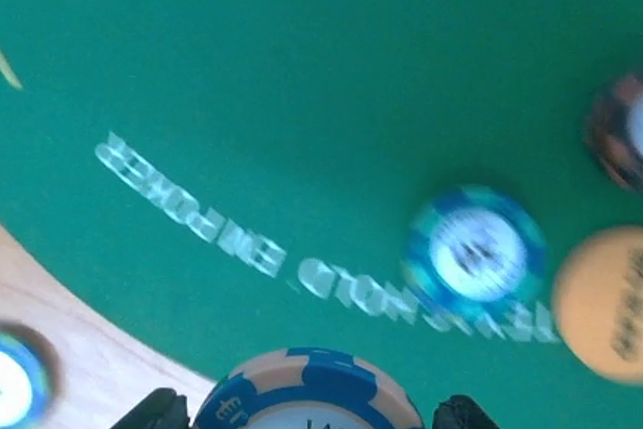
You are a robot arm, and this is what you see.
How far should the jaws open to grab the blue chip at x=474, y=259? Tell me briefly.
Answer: 4.3 cm
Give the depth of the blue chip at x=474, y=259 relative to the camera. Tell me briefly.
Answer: About 18.0 cm from the camera.
